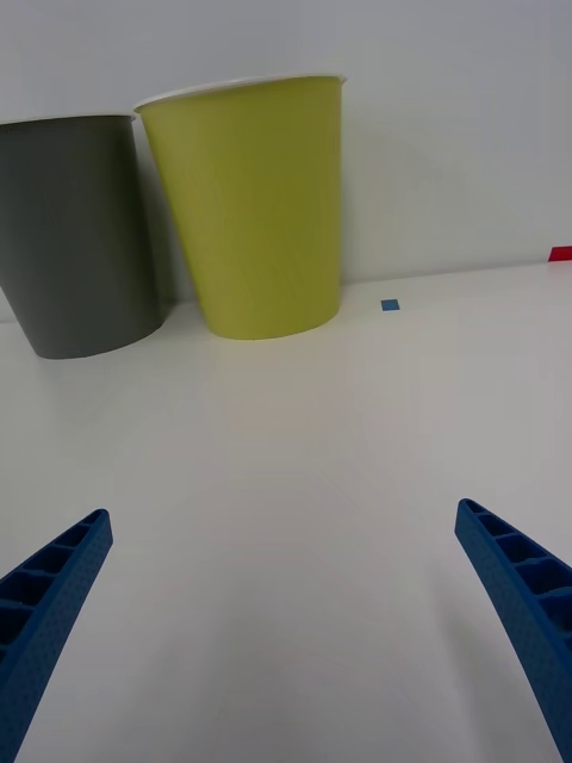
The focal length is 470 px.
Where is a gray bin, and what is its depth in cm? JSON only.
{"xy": [78, 252], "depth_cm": 46.3}
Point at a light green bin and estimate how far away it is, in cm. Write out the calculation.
Location: (255, 204)
Opposite edges: (239, 81), (258, 339)
Apparent size = sqrt((258 - 239)^2 + (339 - 81)^2) = 259 px
Physical size ≈ 22.9 cm
Depth = focal length * physical size / apparent size = 470 * 22.9 / 259 = 41.6 cm
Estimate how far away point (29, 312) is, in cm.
49.7
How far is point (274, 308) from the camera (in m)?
0.47
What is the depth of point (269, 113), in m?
0.38
